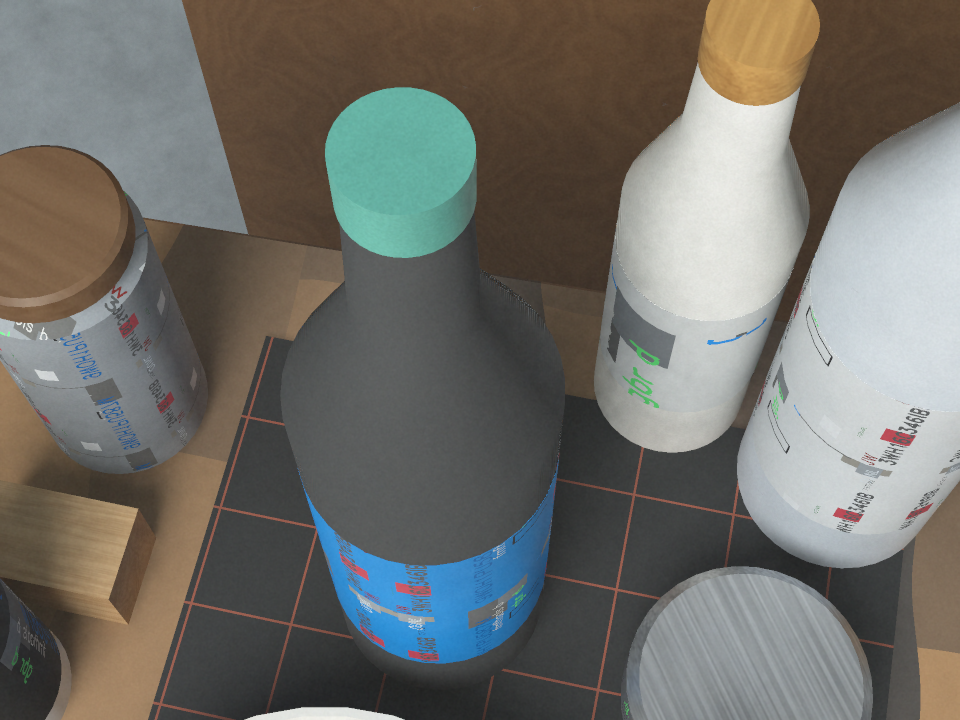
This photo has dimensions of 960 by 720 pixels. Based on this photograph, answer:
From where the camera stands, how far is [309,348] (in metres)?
0.385

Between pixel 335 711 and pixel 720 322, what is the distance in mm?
180

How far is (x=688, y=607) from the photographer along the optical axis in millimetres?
535

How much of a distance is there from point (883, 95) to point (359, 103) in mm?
753

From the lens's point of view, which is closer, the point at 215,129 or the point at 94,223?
the point at 94,223

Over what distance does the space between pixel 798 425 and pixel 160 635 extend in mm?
248

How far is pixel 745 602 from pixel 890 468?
0.081m

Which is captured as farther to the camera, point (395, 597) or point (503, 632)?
point (503, 632)

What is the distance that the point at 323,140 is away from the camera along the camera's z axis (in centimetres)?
116.8

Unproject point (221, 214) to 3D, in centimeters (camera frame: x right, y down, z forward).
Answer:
(-26.8, -15.1, 157.8)

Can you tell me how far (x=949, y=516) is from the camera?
587mm

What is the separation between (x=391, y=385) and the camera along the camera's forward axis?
359 mm

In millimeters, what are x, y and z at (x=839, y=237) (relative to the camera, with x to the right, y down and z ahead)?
(100, -34, 423)

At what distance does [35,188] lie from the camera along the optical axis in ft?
1.587

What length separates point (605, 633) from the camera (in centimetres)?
56.7

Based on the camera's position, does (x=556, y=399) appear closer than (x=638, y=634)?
Yes

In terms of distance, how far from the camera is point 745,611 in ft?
1.753
